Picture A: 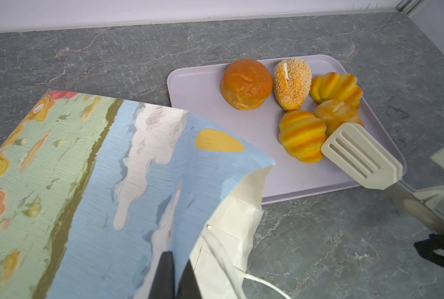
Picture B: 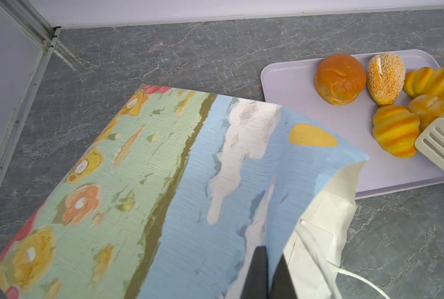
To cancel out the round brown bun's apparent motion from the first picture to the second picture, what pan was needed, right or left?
right
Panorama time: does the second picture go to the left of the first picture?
yes
